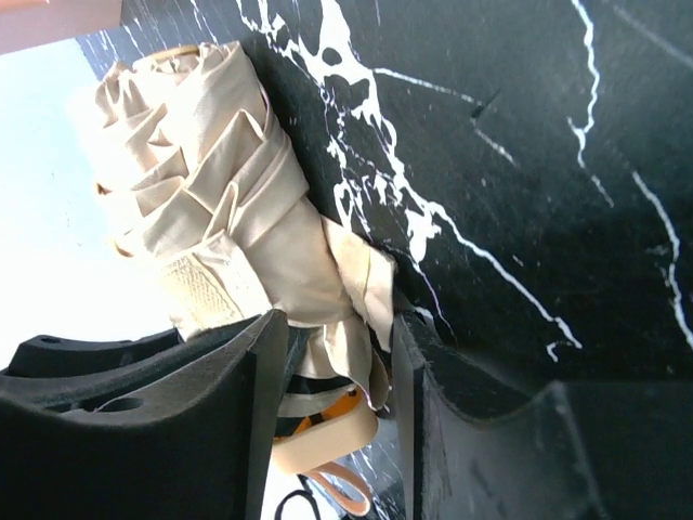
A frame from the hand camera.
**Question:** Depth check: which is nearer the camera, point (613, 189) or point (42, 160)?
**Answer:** point (613, 189)

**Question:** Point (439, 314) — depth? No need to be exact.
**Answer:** 13 centimetres

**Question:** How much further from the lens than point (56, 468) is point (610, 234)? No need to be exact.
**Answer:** 3 centimetres

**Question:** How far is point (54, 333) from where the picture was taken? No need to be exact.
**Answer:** 66 centimetres

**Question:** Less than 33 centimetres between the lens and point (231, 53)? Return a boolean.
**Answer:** true

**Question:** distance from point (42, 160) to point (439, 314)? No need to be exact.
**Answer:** 75 centimetres

